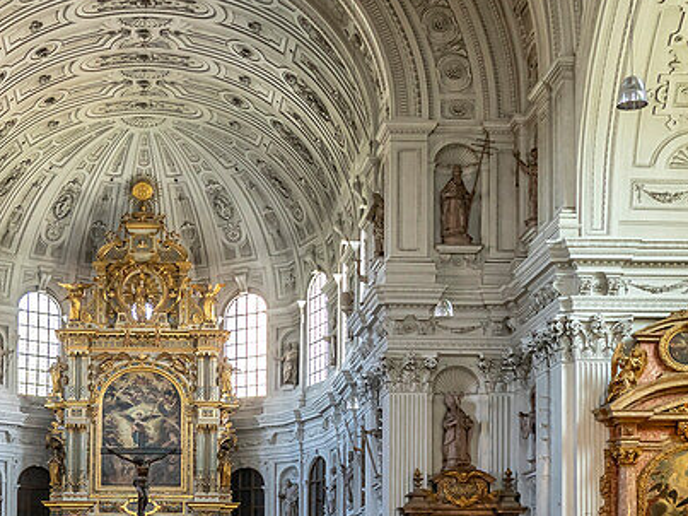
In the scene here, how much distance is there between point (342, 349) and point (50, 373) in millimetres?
12167

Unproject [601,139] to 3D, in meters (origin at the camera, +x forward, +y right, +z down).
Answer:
(30.35, 3.76, -1.75)

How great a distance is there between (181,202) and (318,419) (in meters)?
7.65

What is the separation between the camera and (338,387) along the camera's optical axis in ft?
155

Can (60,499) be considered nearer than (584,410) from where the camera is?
No

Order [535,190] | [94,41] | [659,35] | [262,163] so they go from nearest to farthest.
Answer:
[659,35], [535,190], [94,41], [262,163]

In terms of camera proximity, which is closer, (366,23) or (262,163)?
(366,23)

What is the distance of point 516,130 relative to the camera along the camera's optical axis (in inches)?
1391

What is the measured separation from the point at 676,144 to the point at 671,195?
816 mm

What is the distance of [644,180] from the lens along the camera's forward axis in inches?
1210

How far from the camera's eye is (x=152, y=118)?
52.6 meters

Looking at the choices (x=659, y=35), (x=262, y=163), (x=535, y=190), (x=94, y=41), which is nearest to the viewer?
(x=659, y=35)

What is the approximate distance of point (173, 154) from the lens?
54.8 metres

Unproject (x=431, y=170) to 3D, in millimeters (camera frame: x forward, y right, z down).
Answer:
(35704, 1505, -1535)

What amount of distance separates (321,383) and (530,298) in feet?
64.0

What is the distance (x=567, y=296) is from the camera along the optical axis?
30.7 m

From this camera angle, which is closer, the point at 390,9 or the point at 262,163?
the point at 390,9

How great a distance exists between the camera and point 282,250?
183ft

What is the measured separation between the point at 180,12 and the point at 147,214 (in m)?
12.7

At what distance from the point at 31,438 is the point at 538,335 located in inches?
1069

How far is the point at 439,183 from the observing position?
1410 inches

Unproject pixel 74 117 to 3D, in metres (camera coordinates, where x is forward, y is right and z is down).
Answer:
(50.92, -6.79, -3.55)

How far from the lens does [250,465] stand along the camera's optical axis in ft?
186
